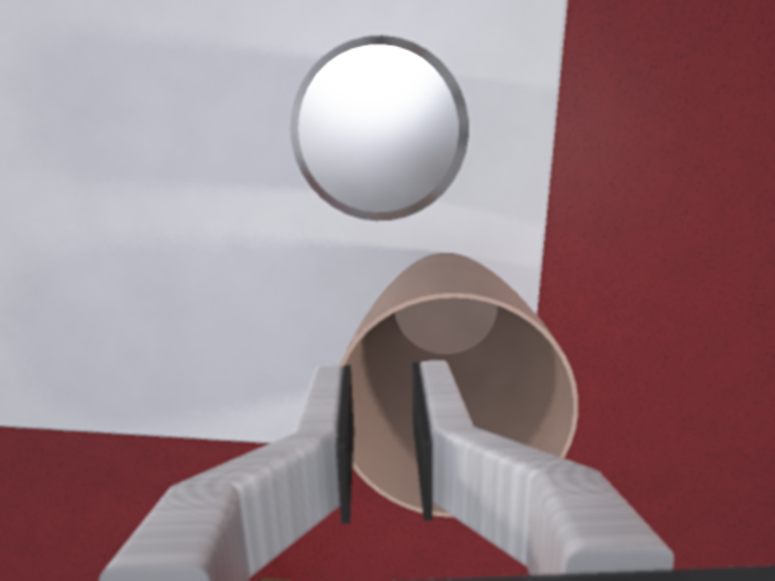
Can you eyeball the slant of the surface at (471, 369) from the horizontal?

Approx. 82 deg.

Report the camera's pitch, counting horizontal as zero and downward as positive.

Approx. 74 deg.

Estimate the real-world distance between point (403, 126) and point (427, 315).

Approx. 161 mm.

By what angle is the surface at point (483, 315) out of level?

Approx. 0 deg.

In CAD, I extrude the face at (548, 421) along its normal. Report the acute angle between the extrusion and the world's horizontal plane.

Approx. 3 deg.

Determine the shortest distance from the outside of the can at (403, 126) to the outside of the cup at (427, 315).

Approx. 27 mm.

